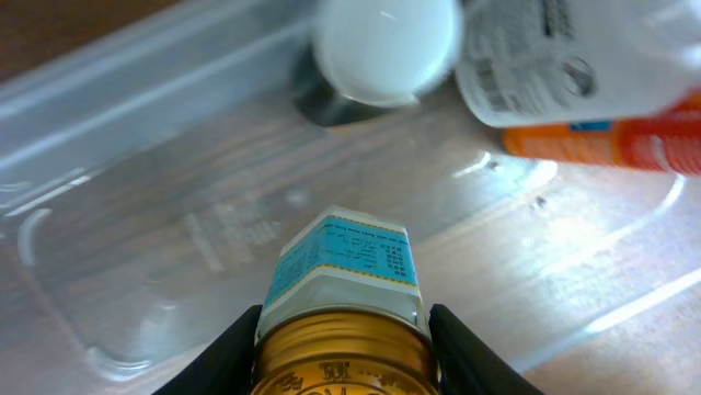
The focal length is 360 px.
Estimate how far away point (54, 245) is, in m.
0.186
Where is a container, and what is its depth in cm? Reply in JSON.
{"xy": [571, 60], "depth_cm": 10.9}
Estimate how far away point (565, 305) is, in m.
0.226
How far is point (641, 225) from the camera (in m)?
0.222
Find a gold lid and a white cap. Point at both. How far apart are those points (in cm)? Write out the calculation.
Gold lid: at (342, 352), depth ≈ 6.8 cm
White cap: at (386, 40), depth ≈ 7.4 cm
Gap across the image ≈ 6.3 cm
Depth gap = 7.4 - 6.8 = 0.6 cm
Total distance = √(gap across the image² + depth gap²) = √(6.3² + 0.6²) = 6.3 cm
